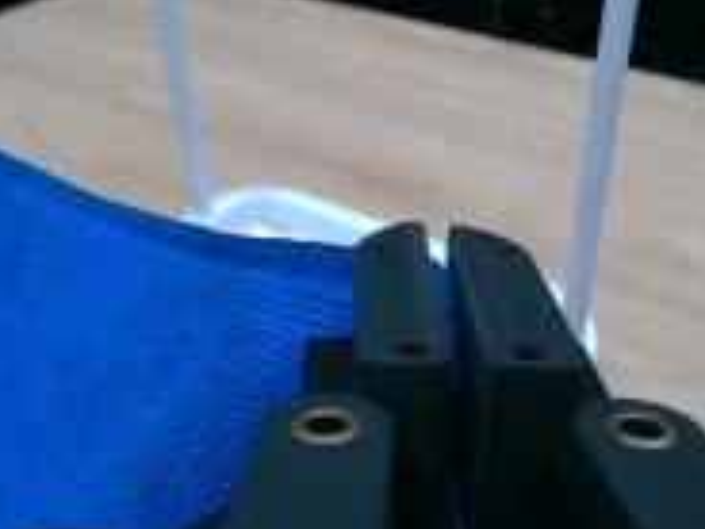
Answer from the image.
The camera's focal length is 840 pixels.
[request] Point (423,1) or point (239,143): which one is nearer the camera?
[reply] point (239,143)
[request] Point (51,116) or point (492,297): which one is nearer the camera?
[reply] point (492,297)
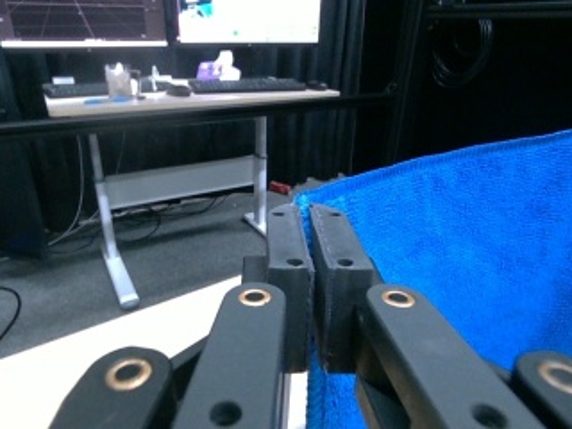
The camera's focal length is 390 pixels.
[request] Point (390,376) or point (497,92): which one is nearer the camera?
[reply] point (390,376)
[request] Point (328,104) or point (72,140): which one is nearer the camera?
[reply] point (328,104)
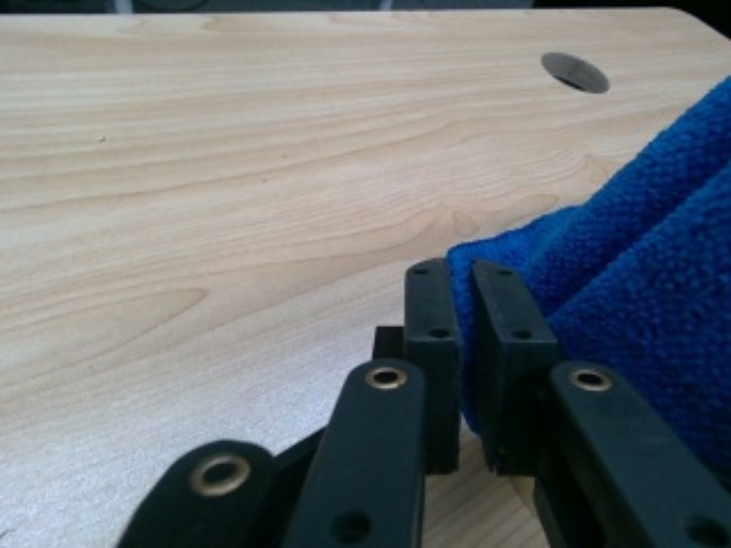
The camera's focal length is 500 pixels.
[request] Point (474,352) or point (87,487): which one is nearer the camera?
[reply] point (474,352)
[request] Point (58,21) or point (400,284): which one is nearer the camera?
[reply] point (400,284)
